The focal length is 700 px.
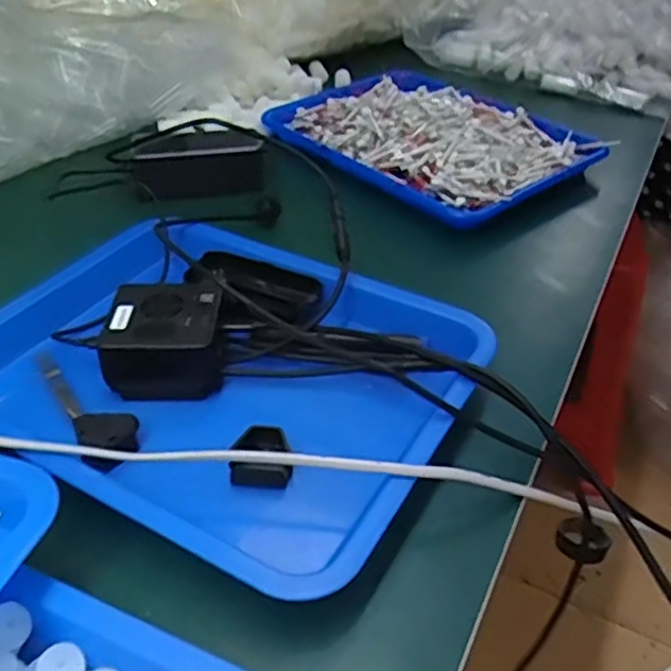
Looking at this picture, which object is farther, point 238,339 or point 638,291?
point 638,291

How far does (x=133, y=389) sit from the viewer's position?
0.482 metres

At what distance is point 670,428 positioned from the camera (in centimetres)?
131.2

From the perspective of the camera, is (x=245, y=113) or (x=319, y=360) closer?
(x=319, y=360)

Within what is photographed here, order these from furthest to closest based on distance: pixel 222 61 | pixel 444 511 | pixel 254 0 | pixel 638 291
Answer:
pixel 638 291 > pixel 254 0 > pixel 222 61 > pixel 444 511

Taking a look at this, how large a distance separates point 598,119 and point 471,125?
287 millimetres

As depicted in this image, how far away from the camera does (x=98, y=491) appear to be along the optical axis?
385mm

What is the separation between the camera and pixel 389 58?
1036 mm

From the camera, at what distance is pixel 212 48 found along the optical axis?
0.841 m

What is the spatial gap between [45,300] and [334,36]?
0.645m

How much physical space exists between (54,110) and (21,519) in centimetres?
55.0

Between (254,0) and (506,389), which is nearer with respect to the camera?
(506,389)

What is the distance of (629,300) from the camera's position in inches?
44.95

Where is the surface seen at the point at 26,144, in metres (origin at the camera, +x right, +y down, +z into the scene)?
(-0.331, -0.204, 0.745)

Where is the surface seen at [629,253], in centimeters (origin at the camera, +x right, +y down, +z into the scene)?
(46.3, -13.0, 110.0)

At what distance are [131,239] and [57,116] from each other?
0.287 metres

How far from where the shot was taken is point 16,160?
29.32 inches

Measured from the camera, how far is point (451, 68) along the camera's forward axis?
3.308 ft

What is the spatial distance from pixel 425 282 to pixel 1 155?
0.457 meters

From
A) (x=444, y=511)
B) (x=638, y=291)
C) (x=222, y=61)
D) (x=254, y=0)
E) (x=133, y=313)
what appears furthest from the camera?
(x=638, y=291)

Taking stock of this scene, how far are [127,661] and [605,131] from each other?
863 mm

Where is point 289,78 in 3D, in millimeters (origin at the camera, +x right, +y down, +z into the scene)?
(-59, -327, 887)

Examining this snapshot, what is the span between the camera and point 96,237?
2.245 ft
